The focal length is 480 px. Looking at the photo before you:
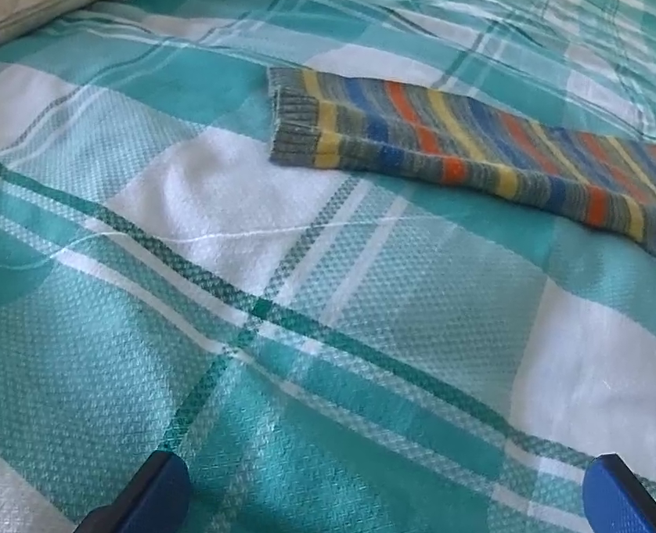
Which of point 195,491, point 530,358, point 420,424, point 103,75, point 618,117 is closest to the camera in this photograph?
point 195,491

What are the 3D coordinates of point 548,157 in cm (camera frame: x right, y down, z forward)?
(13.0, -6.9, 26.6)

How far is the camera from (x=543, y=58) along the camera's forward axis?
0.41 metres

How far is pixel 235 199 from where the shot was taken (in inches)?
7.23

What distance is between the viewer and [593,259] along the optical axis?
204 millimetres

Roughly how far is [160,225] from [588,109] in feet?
1.15

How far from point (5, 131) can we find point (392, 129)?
0.20 meters

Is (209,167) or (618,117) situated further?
(618,117)

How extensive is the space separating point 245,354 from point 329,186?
0.285ft

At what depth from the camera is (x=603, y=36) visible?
2.496 feet

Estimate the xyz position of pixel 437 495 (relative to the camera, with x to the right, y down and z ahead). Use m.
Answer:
(0.028, 0.060, 0.115)

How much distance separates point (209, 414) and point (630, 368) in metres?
0.15

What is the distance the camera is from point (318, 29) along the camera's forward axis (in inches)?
13.53

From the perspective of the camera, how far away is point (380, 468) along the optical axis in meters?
0.12

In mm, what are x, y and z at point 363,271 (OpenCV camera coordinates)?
(12, 2, 167)

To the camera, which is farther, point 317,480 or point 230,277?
point 230,277

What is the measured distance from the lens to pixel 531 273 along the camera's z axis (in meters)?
0.18

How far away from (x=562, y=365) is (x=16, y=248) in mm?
203

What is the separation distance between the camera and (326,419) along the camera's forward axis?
0.415ft

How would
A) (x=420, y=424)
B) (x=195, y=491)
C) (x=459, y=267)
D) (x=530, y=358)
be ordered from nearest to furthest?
(x=195, y=491), (x=420, y=424), (x=530, y=358), (x=459, y=267)

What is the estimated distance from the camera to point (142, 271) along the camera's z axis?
15.2cm

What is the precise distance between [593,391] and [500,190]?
4.07 inches

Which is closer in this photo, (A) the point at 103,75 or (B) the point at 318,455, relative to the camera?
(B) the point at 318,455
